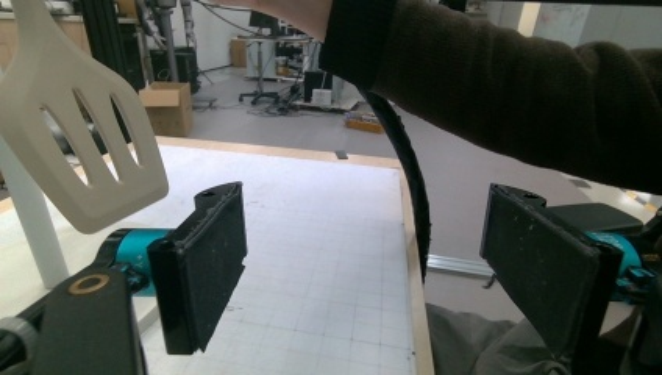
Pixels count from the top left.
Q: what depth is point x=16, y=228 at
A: 39.4 centimetres
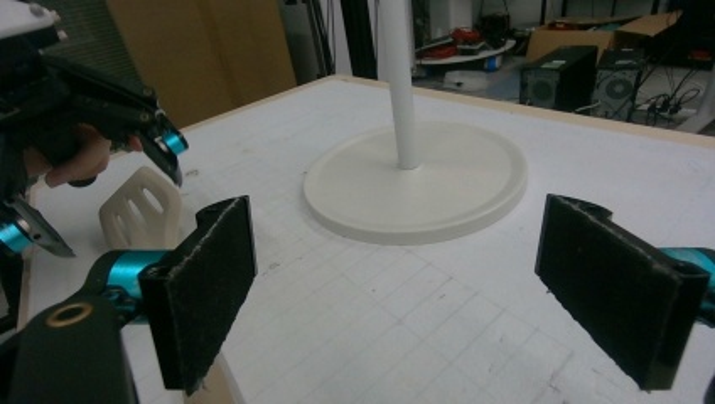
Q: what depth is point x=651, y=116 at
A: 171.2 centimetres
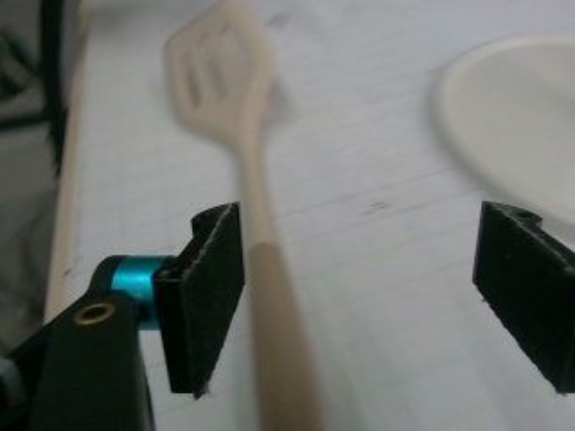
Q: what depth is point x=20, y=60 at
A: 148.8 centimetres
